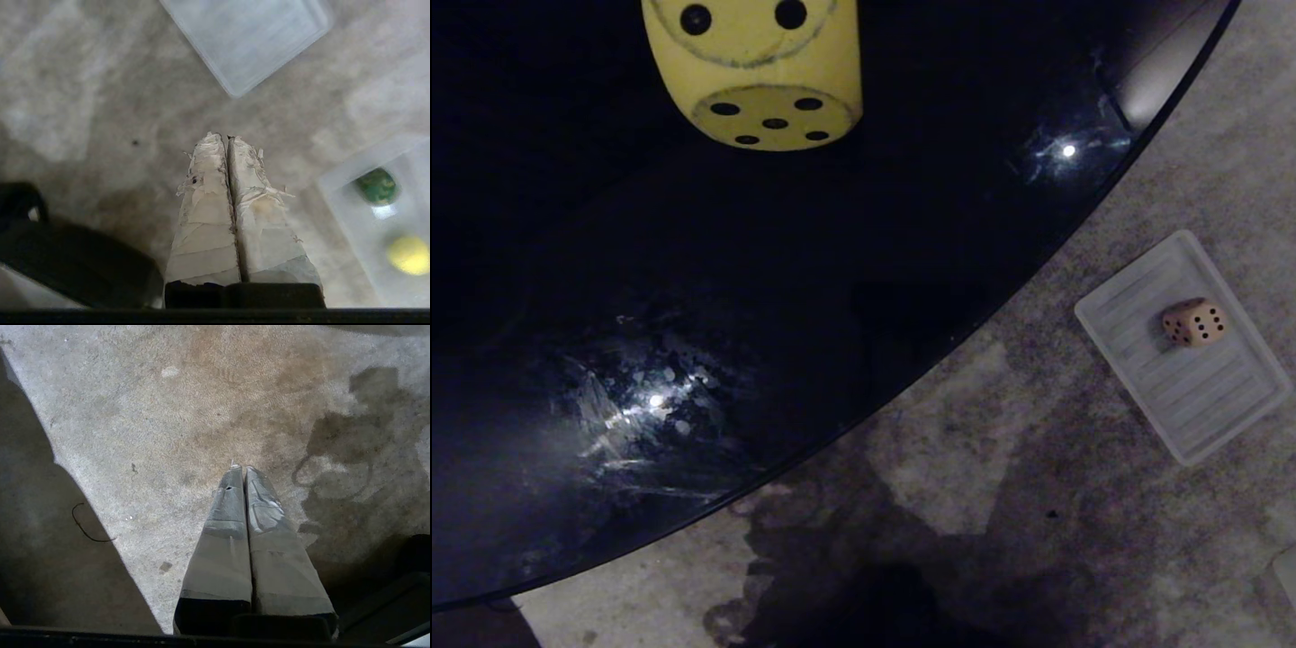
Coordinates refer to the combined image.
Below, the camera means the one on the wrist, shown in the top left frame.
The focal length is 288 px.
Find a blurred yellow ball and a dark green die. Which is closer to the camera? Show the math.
Blurred yellow ball: at (410, 255), depth ≈ 50.3 cm
Dark green die: at (376, 186), depth ≈ 45.4 cm
Depths: 45.4 < 50.3
Closer to the camera: dark green die
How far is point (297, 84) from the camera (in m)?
0.451
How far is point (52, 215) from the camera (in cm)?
53.4
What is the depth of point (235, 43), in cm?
43.7
